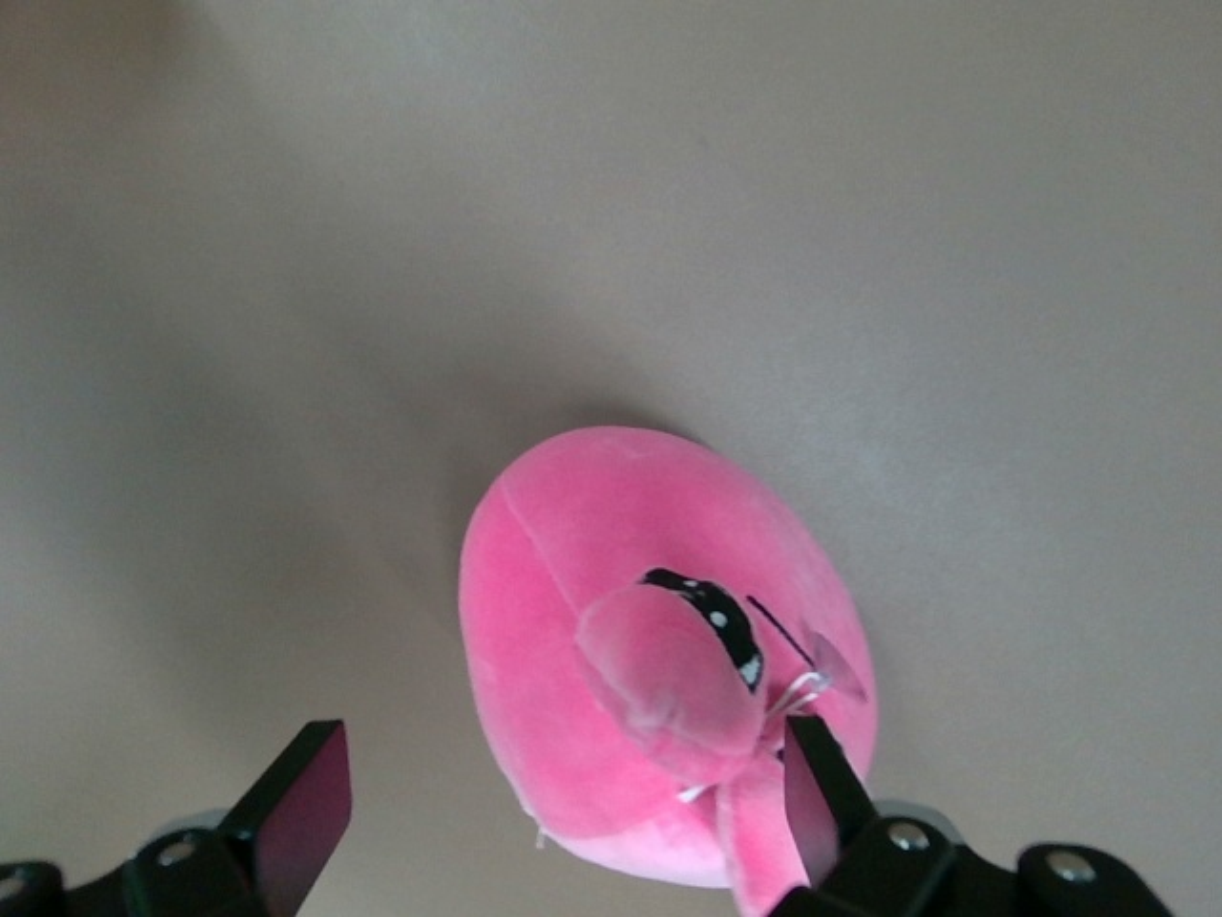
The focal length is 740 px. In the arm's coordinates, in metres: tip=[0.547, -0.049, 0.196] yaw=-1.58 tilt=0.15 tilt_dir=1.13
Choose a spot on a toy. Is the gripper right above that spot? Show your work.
Toy: at (655, 612)
Going straight down, the gripper lands at: (646, 562)
Gap right in the image ≈ 0.018 m
Gap up in the image ≈ 0.021 m (as if seen from straight overhead; perspective puts the point's pixel below the landing spot)
Image right, in the arm's axes = (cos(yaw), sin(yaw)) = (cos(-1.58), sin(-1.58)) = (-0.009, -1.000)
Image up, in the arm's axes = (-sin(yaw), cos(yaw)) = (1.000, -0.009)
Move = gap right × image right + gap up × image up = 0.018 × (-0.009, -1.000) + 0.021 × (1.000, -0.009) = (0.021, -0.018) m
New position = tip + move = (0.547, -0.049) + (0.021, -0.018) = (0.568, -0.067) m
Length of the move = √(0.021² + (-0.018)²) = 0.028 m
Lined up (within 0.02 m)? 0.028 ≥ 0.02, so no
